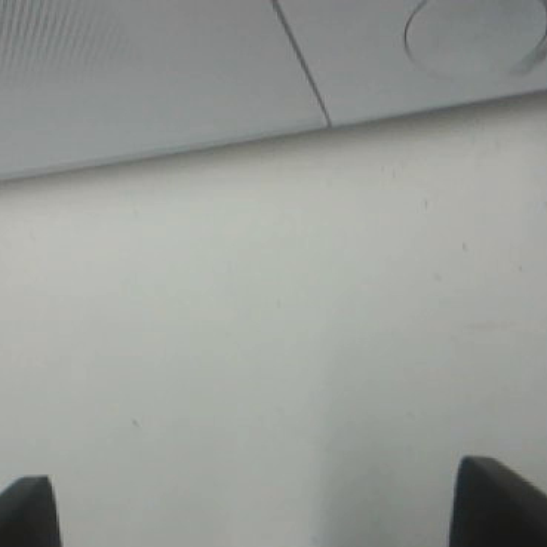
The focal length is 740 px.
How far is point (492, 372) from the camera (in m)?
0.202
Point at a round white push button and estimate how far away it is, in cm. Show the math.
Pixel: (455, 37)
Edges: (405, 38), (546, 38)
Size in pixels = 546 - 405 = 141 px
Real size ≈ 3.6 cm
Distance = focal length × real size / size in pixels = 740 × 3.6 / 141 = 18.9 cm
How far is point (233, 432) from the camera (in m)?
0.221
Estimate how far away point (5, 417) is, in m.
0.253
